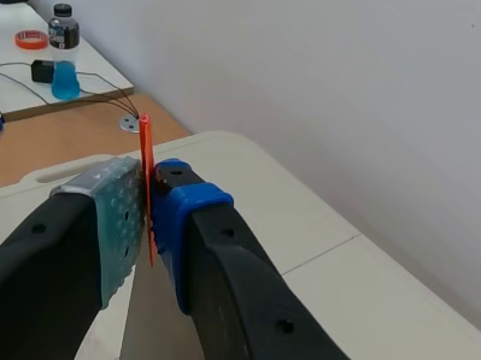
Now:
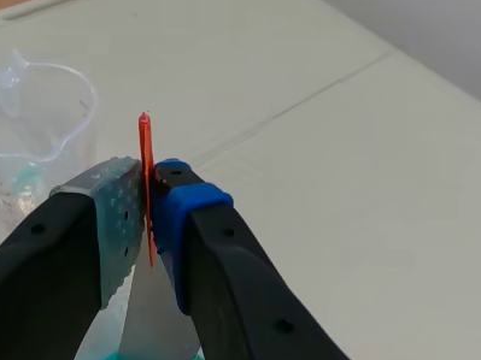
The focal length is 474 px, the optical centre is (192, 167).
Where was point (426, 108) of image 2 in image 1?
[382, 290]
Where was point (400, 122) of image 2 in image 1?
[358, 301]
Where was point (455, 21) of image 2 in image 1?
[418, 205]
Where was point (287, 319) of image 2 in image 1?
on the gripper
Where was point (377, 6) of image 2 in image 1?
[355, 183]
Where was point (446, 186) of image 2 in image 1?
out of view
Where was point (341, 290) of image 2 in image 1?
out of view
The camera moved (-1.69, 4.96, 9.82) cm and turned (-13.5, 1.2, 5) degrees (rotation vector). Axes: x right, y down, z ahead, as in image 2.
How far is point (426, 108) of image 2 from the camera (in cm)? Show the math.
Same point in image 1: (382, 290)
Lens distortion: small
With the camera's turn undone = (382, 290) rotated by (13.5, -1.2, -5) degrees = (370, 159)
Shift in x = 370 - 426 = -56 px
Pixels from centre = 370 - 192 = 178 px
Depth = (focal length * move right - pixels from centre * move ahead) / shift = (474 * (-1.69) - 178 * 9.82) / (-56) = (-801.06 - 1747.96) / (-56) = -2549.02 / (-56) = 45.5 cm
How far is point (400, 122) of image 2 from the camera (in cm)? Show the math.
Same point in image 1: (358, 301)
Lens distortion: small
With the camera's turn undone = (358, 301) rotated by (13.5, -1.2, -5) degrees = (347, 172)
Shift in x = 347 - 400 = -53 px
Pixels from centre = 347 - 192 = 155 px
Depth = (focal length * move right - pixels from centre * move ahead) / shift = (474 * (-1.69) - 155 * 9.82) / (-53) = (-801.06 - 1522.1) / (-53) = -2323.16 / (-53) = 43.8 cm
